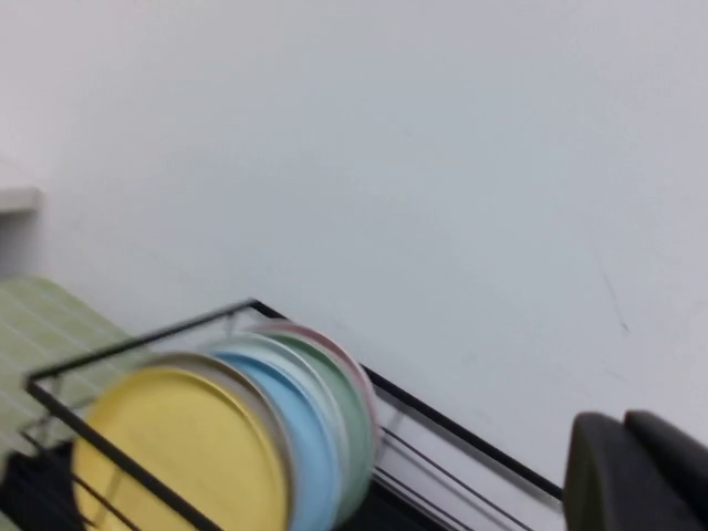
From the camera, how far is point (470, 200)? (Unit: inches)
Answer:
About 26.8 inches.
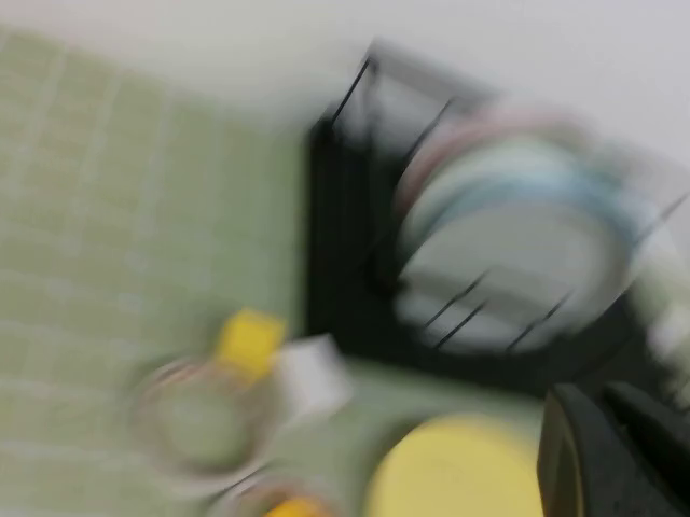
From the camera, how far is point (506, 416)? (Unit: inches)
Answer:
About 23.7 inches.
